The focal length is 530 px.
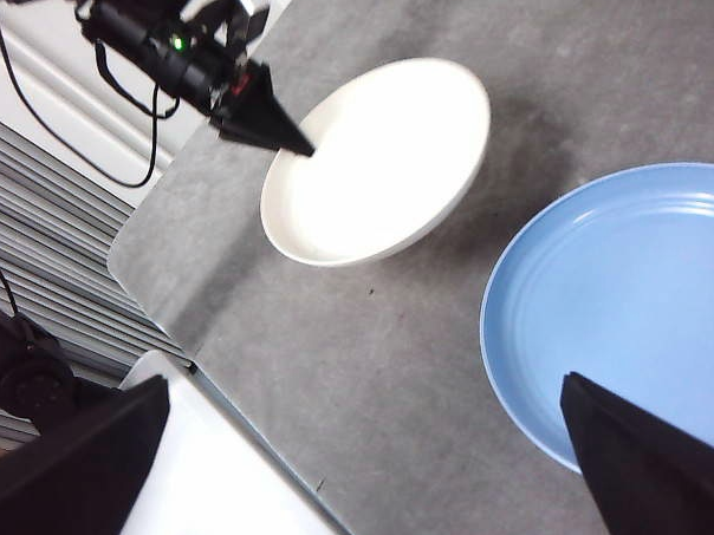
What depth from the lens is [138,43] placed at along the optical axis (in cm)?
38.3

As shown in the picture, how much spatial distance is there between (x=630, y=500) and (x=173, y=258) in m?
0.63

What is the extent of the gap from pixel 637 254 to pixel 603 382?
0.08 metres

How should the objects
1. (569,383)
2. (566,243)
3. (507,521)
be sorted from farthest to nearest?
(566,243) → (507,521) → (569,383)

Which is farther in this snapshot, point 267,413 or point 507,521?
point 267,413

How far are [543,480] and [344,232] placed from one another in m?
0.22

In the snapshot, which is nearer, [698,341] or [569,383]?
[569,383]

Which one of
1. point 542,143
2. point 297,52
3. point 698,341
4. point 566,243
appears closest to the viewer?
point 698,341

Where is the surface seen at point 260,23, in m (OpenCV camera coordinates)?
(-0.073, -0.186, 0.406)

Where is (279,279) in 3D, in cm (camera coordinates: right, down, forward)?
(-7.7, 1.2, 53.1)

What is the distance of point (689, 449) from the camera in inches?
3.38

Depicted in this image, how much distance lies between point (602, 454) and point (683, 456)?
2.2 centimetres

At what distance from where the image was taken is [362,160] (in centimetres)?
44.4

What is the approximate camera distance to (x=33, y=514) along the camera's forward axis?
0.08m

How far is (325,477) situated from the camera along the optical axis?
0.40 metres

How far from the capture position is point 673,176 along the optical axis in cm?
32.8

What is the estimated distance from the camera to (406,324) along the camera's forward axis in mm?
416

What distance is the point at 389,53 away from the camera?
597 mm

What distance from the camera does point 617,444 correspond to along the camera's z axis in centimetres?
9.8

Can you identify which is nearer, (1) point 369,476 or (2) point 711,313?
(2) point 711,313

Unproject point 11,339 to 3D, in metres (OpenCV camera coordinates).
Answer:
(-0.288, 0.060, 0.451)

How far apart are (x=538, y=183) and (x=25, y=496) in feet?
1.27

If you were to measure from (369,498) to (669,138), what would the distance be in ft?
1.05
